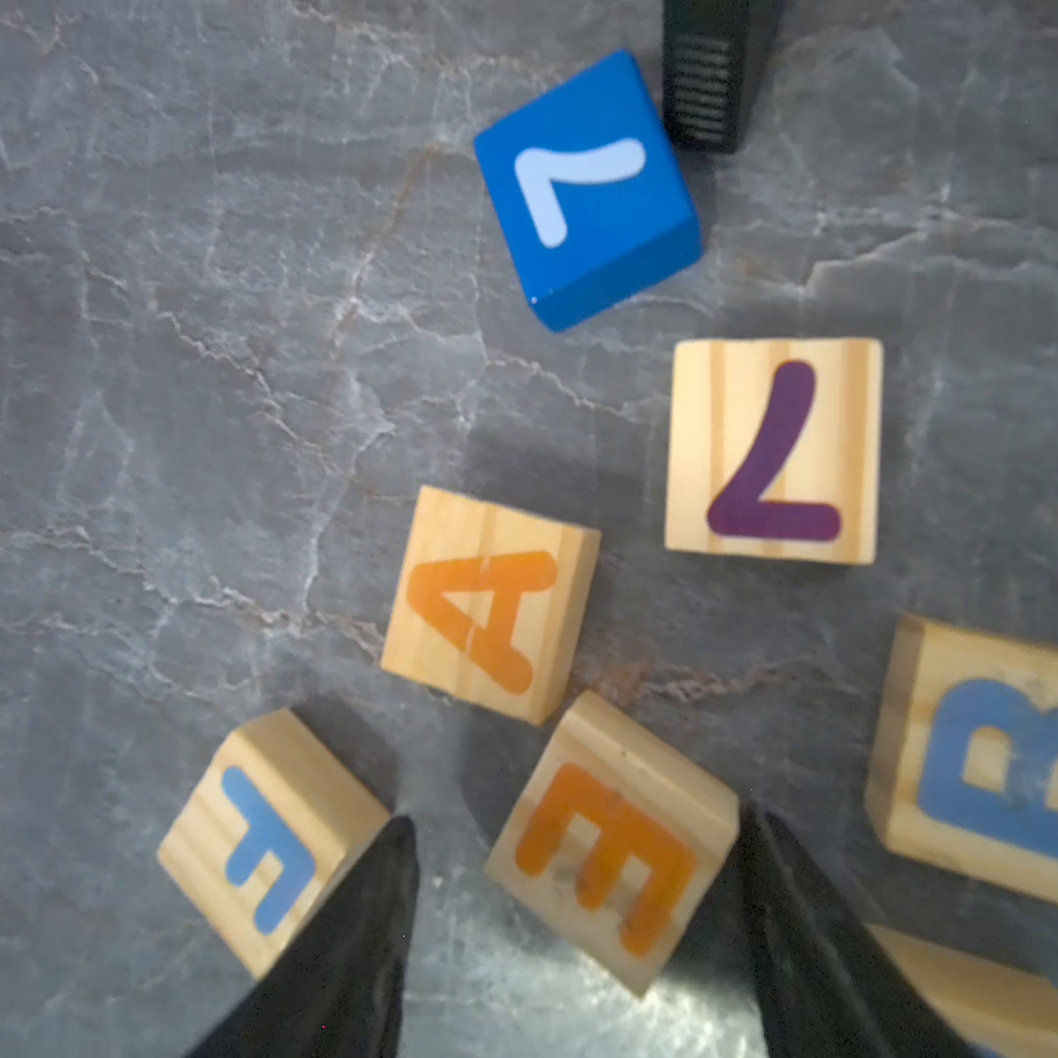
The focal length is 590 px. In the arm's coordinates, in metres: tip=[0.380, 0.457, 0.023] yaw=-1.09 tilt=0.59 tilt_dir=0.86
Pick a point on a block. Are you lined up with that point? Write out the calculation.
Block: at (776, 406)
Where the gripper would land: (578, 856)
Error right in the image ≈ 0.031 m
Error up in the image ≈ 0.065 m
Image right, in the arm's axes = (cos(yaw), sin(yaw)) = (cos(-1.09), sin(-1.09)) = (0.462, -0.887)
Image up, in the arm's axes = (-sin(yaw), cos(yaw)) = (0.887, 0.462)
Move = error right × image right + error up × image up = 0.031 × (0.462, -0.887) + 0.065 × (0.887, 0.462) = (0.072, 0.003) m
New position = tip + move = (0.380, 0.457) + (0.072, 0.003) = (0.452, 0.460) m
Length of the move = √(0.072² + 0.003²) = 0.072 m
Lined up (within 0.02 m)? 0.072 ≥ 0.02, so no
